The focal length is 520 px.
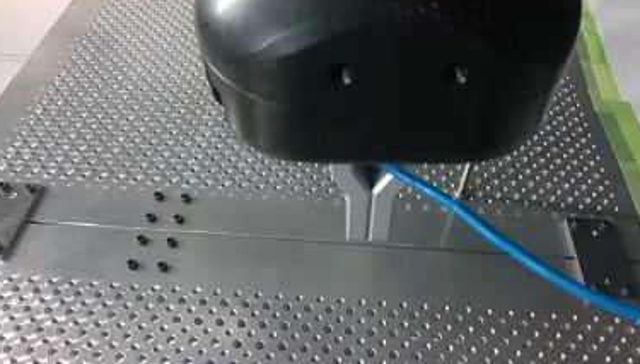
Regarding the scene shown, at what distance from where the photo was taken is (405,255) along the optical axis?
0.529m

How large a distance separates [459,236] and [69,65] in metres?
0.579

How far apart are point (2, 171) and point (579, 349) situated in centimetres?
63.6

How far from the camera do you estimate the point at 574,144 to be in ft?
2.111

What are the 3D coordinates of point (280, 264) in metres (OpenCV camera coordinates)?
(-0.040, 0.083, 0.521)

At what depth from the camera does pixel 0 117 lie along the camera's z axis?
668mm

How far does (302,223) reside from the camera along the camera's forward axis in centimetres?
55.7

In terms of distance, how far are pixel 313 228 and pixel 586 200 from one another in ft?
1.019

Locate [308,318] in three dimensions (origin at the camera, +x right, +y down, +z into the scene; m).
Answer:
(-0.011, 0.128, 0.480)

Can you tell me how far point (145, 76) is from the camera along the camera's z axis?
0.730 m

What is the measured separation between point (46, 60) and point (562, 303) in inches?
28.68

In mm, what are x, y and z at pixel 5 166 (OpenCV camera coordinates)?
(-363, -17, 610)

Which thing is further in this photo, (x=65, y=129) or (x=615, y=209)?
(x=65, y=129)

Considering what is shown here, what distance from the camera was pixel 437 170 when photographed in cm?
61.1

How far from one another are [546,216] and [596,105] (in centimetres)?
22.7

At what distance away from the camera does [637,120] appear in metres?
0.676

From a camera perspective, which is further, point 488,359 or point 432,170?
point 432,170

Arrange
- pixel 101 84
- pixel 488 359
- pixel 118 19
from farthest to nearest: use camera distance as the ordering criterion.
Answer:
pixel 118 19 > pixel 101 84 > pixel 488 359

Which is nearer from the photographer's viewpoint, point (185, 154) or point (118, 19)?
point (185, 154)

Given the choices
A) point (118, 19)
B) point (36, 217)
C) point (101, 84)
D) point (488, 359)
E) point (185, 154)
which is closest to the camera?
point (488, 359)

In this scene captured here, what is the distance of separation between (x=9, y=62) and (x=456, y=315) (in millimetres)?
692

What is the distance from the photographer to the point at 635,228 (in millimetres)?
555

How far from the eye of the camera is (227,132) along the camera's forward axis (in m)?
0.658
